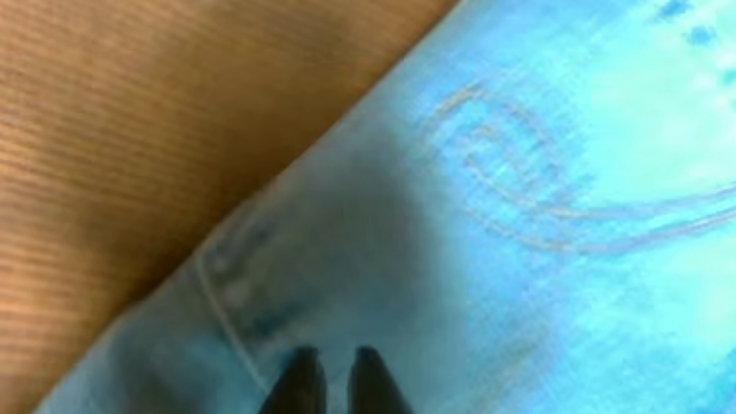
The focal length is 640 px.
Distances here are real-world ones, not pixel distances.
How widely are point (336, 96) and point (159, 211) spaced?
1.83 inches

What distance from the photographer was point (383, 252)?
0.512 feet

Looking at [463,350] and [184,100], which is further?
[463,350]

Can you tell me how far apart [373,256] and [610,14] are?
10.0 centimetres

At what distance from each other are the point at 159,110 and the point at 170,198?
0.059 ft

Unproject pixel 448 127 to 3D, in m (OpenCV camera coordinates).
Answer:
(0.020, -0.020, 0.158)

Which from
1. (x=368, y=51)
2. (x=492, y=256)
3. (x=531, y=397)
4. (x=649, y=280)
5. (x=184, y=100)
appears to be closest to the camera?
(x=184, y=100)

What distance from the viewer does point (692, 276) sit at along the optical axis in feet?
0.782

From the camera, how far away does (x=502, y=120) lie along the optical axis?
16.6cm

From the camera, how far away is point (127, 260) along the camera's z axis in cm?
12.4

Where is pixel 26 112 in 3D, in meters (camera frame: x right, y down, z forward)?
(-0.059, -0.016, 0.106)

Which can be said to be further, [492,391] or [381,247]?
[492,391]

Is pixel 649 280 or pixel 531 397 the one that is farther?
pixel 649 280

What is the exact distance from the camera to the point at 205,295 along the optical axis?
13.4 centimetres

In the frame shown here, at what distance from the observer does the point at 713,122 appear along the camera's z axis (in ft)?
0.742

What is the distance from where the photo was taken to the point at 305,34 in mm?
134

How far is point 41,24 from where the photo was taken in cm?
10.3

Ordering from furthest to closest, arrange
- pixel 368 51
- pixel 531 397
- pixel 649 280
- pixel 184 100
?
1. pixel 649 280
2. pixel 531 397
3. pixel 368 51
4. pixel 184 100

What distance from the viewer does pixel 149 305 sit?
0.423 feet

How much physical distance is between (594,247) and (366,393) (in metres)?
0.140

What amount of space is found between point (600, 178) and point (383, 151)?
7.9 cm

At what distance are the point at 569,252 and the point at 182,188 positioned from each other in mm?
119

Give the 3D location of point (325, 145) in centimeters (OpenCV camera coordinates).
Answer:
(-1.0, -1.4, 14.3)
